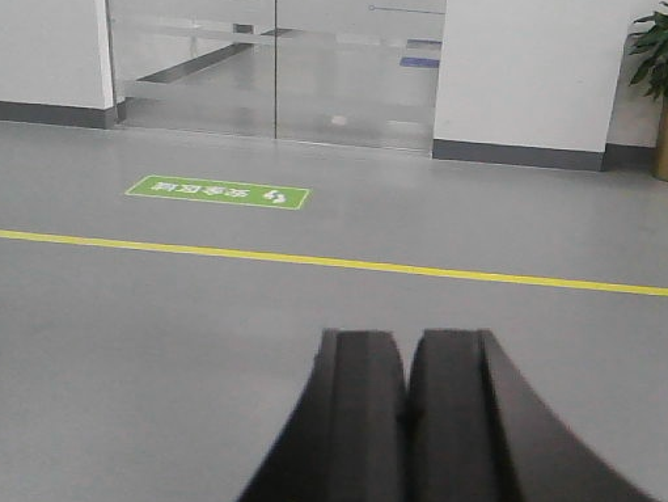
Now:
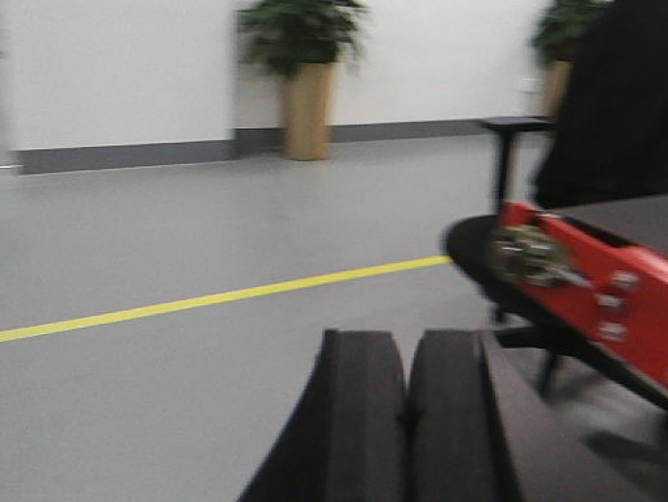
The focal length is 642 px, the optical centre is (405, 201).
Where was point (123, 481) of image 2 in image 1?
[246, 405]
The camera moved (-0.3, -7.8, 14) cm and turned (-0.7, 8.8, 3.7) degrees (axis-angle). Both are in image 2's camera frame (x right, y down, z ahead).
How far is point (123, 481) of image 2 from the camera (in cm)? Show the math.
Same point in image 1: (246, 405)
Lens distortion: small
Without the rotation = (246, 405) rotated by (0.7, -8.8, -3.7) degrees = (152, 420)
Disparity in y = 420 - 481 = -61 px
Pixels from centre = 420 - 201 = 219 px
Depth = (focal length * move down - pixels from centre * move ahead) / disparity = (642 * (-7.8) - 219 * 14) / (-61) = (-5007.6 - 3066) / (-61) = -8073.6 / (-61) = 132.4 cm
